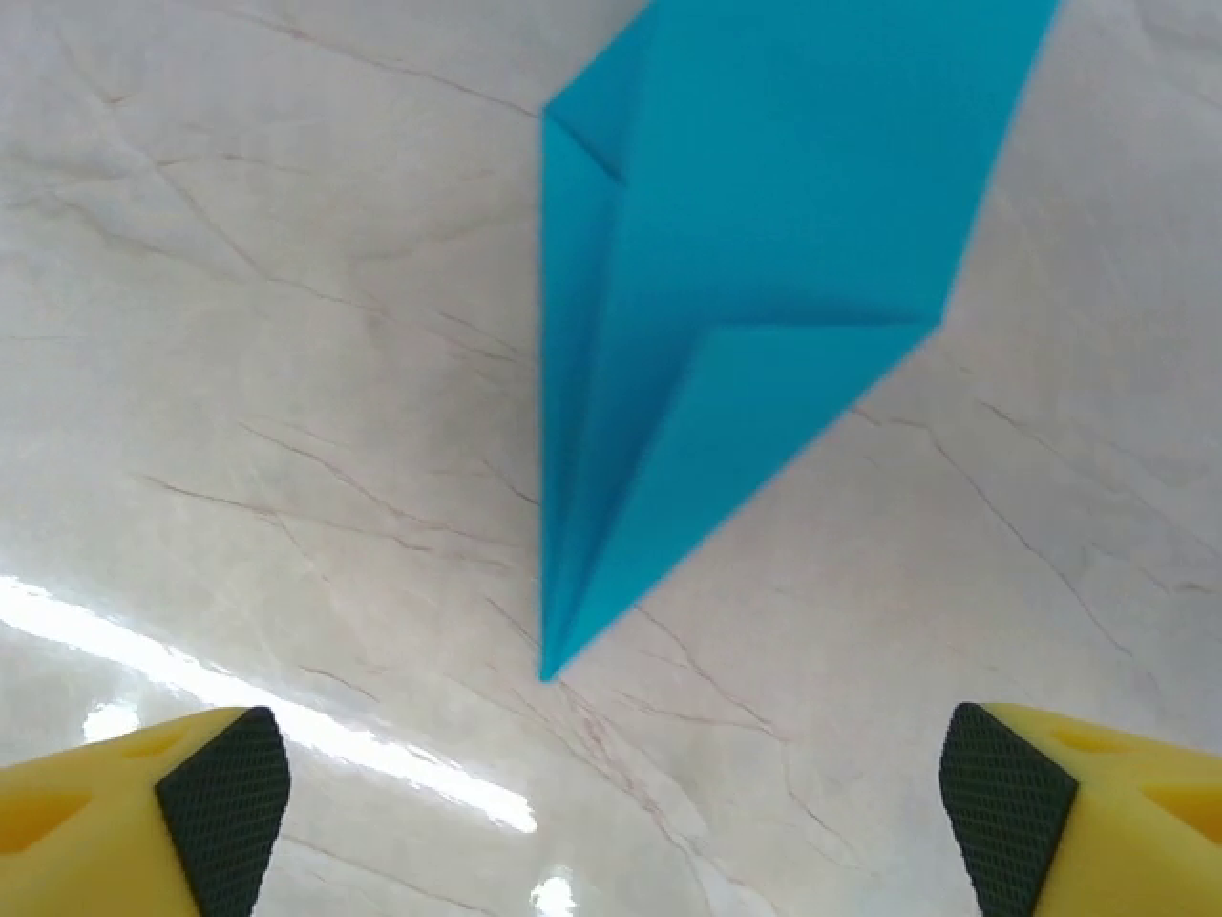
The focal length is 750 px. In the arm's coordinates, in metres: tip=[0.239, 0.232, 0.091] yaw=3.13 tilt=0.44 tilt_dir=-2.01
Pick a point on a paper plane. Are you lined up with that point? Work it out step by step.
Paper plane: at (747, 266)
Where the gripper would land: (545, 596)
Offset right in the picture ≈ 0.043 m
Offset up in the picture ≈ 0.073 m
Picture right, in the arm's axes = (cos(yaw), sin(yaw)) = (cos(3.13), sin(3.13)) = (-1.000, 0.012)
Picture up, in the arm's axes = (-sin(yaw), cos(yaw)) = (-0.012, -1.000)
Move = offset right × picture right + offset up × picture up = 0.043 × (-1.000, 0.012) + 0.073 × (-0.012, -1.000) = (-0.044, -0.072) m
New position = tip + move = (0.239, 0.232) + (-0.044, -0.072) = (0.195, 0.160) m
Length of the move = √((-0.044)² + (-0.072)²) = 0.084 m
Lined up (within 0.02 m)? 0.084 ≥ 0.02, so no
